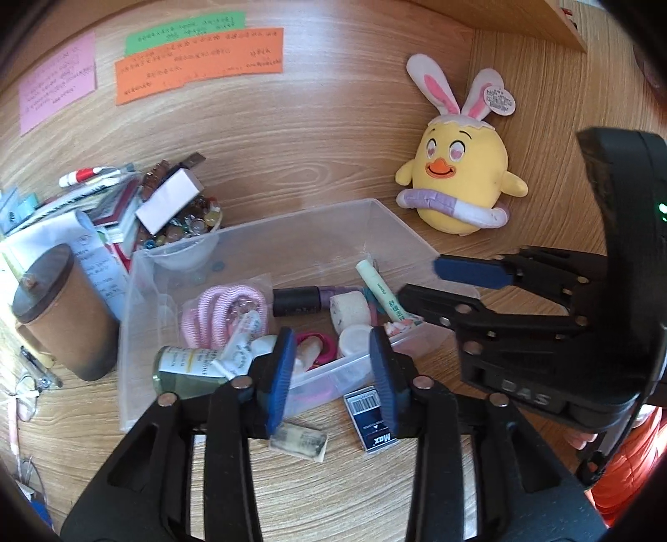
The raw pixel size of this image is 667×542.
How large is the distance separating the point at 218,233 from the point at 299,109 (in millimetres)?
195

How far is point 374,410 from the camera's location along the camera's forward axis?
0.17m

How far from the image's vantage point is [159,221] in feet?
0.73

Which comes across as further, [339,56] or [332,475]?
[339,56]

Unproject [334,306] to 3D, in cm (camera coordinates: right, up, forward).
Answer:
(0.1, -3.0, 21.0)

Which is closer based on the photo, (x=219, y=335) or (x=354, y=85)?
(x=219, y=335)

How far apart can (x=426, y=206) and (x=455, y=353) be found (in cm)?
18.8

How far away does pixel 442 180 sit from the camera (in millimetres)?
301

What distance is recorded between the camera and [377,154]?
37.1 centimetres

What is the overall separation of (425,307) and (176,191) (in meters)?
0.25

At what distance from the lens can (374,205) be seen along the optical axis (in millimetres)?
272

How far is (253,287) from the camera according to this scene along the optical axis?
214 millimetres

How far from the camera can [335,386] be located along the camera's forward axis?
0.513 ft

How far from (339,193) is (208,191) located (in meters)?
0.20

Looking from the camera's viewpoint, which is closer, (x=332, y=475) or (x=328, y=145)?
(x=332, y=475)

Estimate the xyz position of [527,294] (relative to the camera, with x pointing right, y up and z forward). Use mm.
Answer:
(267, -35, 277)

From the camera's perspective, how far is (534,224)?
297 millimetres

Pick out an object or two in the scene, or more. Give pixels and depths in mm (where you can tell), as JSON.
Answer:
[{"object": "worn eraser", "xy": [298, 442], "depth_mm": 149}, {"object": "white round lid", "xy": [354, 340], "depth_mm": 168}, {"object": "small glass bottle", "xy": [183, 371]}, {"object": "brown cylindrical jar", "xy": [66, 317]}, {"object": "wood-grain desk", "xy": [333, 491]}, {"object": "dark blue Max staple box", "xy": [371, 417], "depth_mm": 169}]
